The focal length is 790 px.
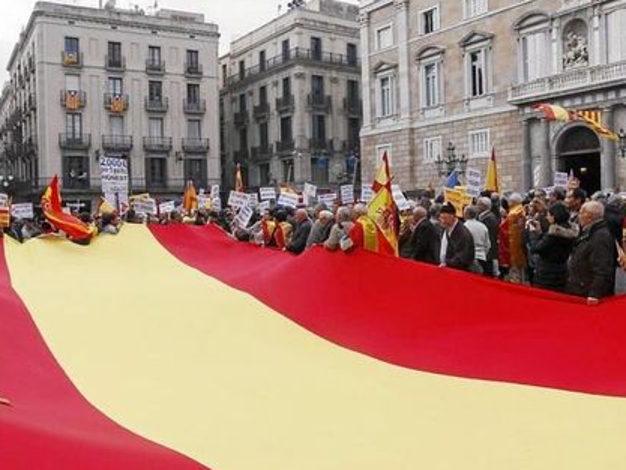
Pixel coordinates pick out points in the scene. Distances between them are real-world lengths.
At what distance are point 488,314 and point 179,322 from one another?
2.76 m

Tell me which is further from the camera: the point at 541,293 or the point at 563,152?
the point at 563,152

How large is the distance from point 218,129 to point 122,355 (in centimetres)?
4845

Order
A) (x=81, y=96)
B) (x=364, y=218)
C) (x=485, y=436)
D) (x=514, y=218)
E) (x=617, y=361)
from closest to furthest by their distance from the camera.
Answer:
1. (x=485, y=436)
2. (x=617, y=361)
3. (x=364, y=218)
4. (x=514, y=218)
5. (x=81, y=96)

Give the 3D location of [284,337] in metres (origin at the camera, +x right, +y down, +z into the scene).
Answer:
(-0.24, 0.87, 6.77)

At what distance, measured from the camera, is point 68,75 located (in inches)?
1930

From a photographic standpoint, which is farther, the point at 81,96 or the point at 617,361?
the point at 81,96

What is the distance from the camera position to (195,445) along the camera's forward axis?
403 cm

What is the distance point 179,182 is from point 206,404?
4818 centimetres

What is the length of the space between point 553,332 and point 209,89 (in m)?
49.5

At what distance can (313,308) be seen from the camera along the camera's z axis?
7.23m

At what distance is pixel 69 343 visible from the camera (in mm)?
6447

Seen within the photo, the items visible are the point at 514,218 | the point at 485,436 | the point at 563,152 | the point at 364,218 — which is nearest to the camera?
the point at 485,436

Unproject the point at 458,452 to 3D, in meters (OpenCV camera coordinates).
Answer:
(0.73, 1.09, 3.92)

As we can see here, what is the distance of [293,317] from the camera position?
724 cm

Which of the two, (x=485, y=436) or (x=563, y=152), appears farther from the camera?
(x=563, y=152)

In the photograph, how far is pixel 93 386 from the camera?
524 centimetres

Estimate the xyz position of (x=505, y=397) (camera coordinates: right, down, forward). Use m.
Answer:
(1.21, 1.02, 4.96)

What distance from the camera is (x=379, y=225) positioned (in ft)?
30.5

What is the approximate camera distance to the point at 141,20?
51518mm

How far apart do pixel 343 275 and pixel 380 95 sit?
3291cm

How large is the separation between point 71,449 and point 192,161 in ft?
166

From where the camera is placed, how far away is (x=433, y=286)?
22.1 ft
